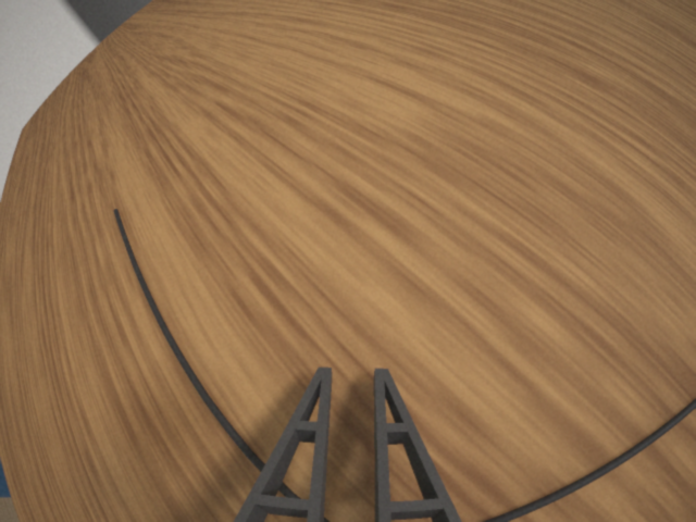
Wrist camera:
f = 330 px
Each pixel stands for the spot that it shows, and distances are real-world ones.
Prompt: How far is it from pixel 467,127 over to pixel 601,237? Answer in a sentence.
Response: It's about 3.1 inches.

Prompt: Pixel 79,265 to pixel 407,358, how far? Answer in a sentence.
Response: It comes to 8.8 inches.

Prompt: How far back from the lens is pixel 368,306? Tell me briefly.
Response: Approximately 4.7 inches.

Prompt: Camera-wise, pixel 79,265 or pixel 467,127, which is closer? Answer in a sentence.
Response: That would be pixel 467,127.

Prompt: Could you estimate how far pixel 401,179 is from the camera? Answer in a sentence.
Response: Pixel 401,179 sits about 5.4 inches away.

